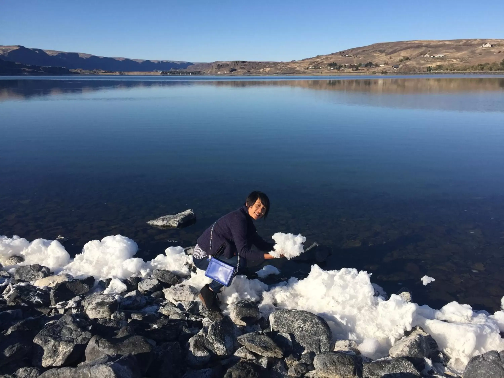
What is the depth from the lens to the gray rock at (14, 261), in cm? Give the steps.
Edges: (4, 264), (23, 258)
Actual size across the line of sight: about 40.8 cm
Apparent size = sqrt((23 - 4)^2 + (264 - 258)^2) = 20 px
Focal length: about 380 px
Depth = focal length * actual size / apparent size = 380 * 40.8 / 20 = 775.2 cm
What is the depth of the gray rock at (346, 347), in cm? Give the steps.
Edges: (333, 348), (360, 352)
Actual size across the line of sight: about 35.4 cm
Apparent size = sqrt((360 - 333)^2 + (352 - 348)^2) = 27 px
Depth = focal length * actual size / apparent size = 380 * 35.4 / 27 = 498.2 cm
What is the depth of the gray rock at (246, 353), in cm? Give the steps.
Edges: (238, 348), (253, 360)
Actual size across the line of sight: about 25.0 cm
Apparent size = sqrt((253 - 238)^2 + (360 - 348)^2) = 19 px
Depth = focal length * actual size / apparent size = 380 * 25.0 / 19 = 500.0 cm
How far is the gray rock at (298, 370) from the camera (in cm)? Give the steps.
Edges: (288, 370), (309, 370)
Actual size across the line of sight: about 25.6 cm
Apparent size = 309 - 288 = 21 px
Depth = focal length * actual size / apparent size = 380 * 25.6 / 21 = 463.2 cm
